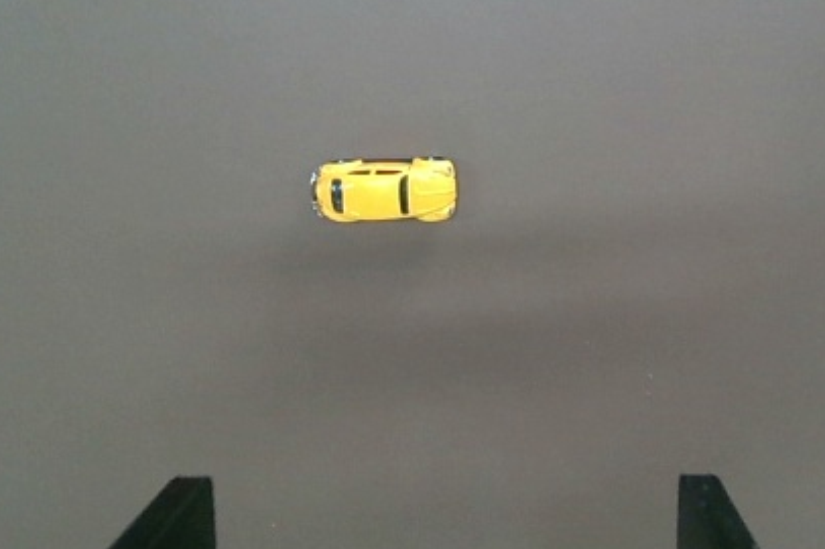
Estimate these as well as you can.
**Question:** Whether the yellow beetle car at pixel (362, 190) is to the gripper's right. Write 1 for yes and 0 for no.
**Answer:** 0

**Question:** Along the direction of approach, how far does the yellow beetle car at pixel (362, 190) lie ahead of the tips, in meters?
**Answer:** roughly 0.423 m

